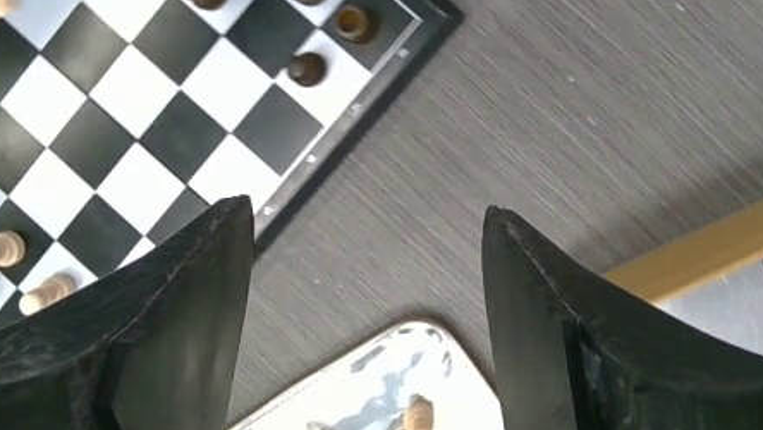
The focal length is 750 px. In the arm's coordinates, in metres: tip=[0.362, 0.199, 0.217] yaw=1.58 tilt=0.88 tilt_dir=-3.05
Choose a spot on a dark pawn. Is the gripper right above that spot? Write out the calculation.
Dark pawn: pixel (310, 66)
Going straight down, the gripper lands at: (414, 167)
Offset right in the image ≈ -0.045 m
Offset up in the image ≈ 0.046 m
Image right, in the arm's axes = (cos(yaw), sin(yaw)) = (cos(1.58), sin(1.58)) = (-0.009, 1.000)
Image up, in the arm's axes = (-sin(yaw), cos(yaw)) = (-1.000, -0.009)
Move = offset right × image right + offset up × image up = -0.045 × (-0.009, 1.000) + 0.046 × (-1.000, -0.009) = (-0.046, -0.045) m
New position = tip + move = (0.362, 0.199) + (-0.046, -0.045) = (0.316, 0.154) m
Length of the move = √((-0.046)² + (-0.045)²) = 0.064 m
Lined up (within 0.02 m)? 0.064 ≥ 0.02, so no
